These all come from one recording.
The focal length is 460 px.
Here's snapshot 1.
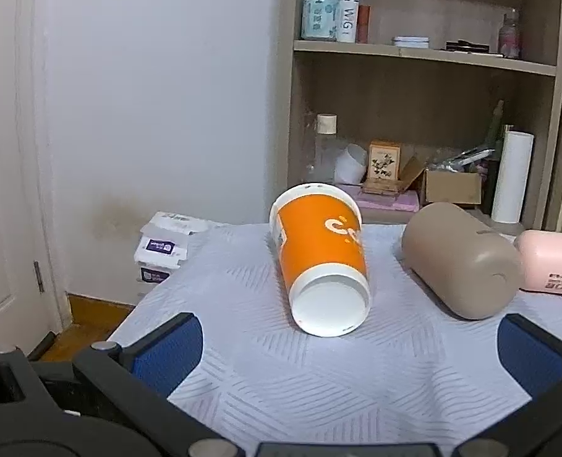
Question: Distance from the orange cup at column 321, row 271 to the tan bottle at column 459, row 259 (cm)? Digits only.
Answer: 11.4

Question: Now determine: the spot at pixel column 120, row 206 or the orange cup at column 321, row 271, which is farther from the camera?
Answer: spot at pixel column 120, row 206

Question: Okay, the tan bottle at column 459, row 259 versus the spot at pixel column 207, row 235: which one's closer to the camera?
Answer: tan bottle at column 459, row 259

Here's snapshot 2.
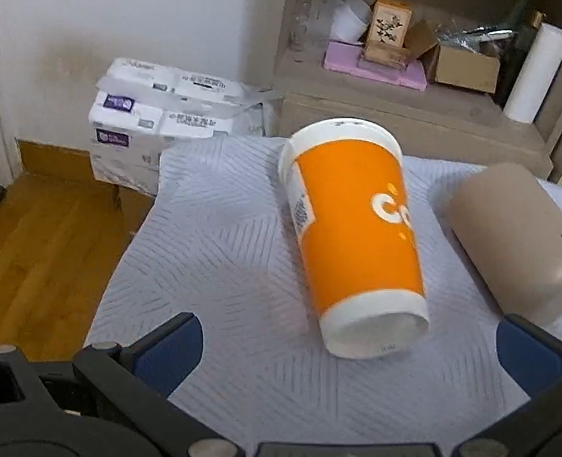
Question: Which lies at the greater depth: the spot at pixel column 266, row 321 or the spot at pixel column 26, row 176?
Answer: spot at pixel column 26, row 176

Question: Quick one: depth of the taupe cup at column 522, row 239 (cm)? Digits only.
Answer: 26.3

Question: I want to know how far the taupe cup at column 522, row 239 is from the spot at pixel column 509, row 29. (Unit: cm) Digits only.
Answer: 67.9

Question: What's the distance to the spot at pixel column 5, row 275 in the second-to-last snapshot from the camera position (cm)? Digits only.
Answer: 121.5

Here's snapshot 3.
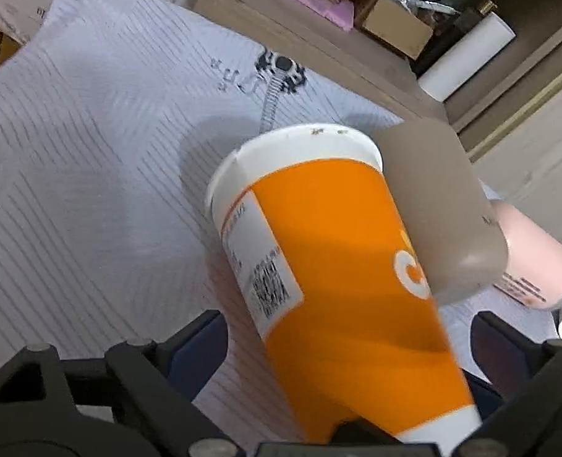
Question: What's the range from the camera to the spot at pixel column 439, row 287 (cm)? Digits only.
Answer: 24.8

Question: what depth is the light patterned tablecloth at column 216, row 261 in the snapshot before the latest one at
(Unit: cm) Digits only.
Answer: 29.8

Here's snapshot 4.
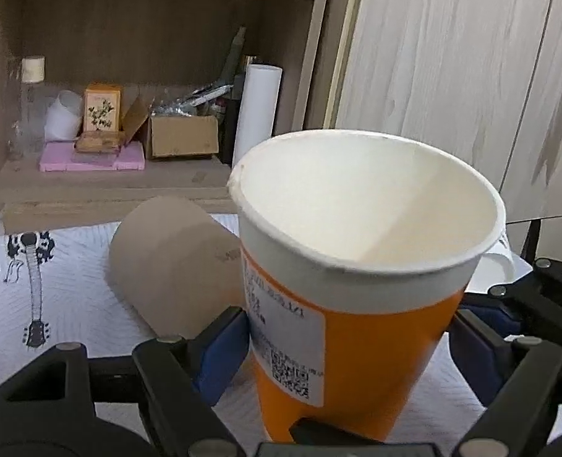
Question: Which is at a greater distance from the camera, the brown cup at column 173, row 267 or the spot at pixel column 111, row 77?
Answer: spot at pixel column 111, row 77

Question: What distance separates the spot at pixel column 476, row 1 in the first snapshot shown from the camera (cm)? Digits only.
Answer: 87.1

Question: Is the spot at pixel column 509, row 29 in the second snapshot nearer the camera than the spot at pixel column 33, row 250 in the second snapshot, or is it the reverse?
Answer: spot at pixel column 509, row 29 in the second snapshot

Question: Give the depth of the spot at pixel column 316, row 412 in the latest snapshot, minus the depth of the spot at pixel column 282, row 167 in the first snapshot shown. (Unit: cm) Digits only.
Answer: -69.7

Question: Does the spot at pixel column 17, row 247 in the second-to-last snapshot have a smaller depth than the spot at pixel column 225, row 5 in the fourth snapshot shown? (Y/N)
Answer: Y

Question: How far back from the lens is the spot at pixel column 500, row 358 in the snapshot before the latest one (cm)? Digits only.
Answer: 12.2

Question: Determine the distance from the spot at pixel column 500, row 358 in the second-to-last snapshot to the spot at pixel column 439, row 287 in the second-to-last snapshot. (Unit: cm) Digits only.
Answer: 12.8

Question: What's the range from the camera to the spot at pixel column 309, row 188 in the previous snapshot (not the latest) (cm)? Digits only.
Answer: 16.8

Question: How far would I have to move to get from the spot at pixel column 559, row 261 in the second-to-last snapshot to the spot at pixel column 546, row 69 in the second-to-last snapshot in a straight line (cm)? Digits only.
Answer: 39.0

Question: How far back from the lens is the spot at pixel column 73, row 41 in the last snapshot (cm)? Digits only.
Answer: 74.5

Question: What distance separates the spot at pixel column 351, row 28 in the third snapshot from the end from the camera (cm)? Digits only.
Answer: 76.9

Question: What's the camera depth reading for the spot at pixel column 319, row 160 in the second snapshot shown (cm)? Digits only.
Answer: 28.1

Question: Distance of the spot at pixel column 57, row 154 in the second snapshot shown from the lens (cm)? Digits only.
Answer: 130.9

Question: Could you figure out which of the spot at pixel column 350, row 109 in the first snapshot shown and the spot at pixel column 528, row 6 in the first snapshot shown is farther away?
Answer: spot at pixel column 350, row 109 in the first snapshot shown

